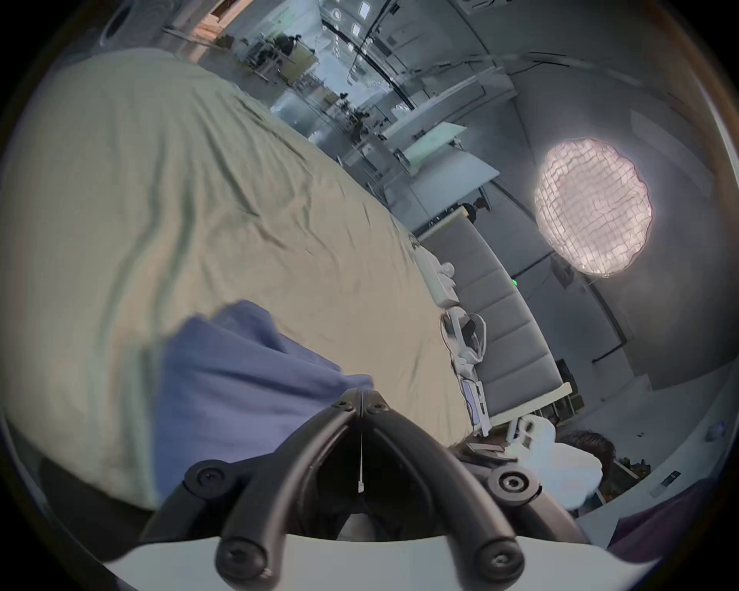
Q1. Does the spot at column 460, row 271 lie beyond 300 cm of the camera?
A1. nope

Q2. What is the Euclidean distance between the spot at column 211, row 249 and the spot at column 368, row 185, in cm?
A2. Roughly 401.0 cm.

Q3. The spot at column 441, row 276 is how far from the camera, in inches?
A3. I'd say 37.8 in.

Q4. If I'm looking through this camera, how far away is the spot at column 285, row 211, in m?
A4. Estimated at 0.381 m.

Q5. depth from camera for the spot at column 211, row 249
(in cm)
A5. The depth is 21.7 cm.

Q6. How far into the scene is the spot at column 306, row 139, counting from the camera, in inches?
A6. Roughly 29.9 in.

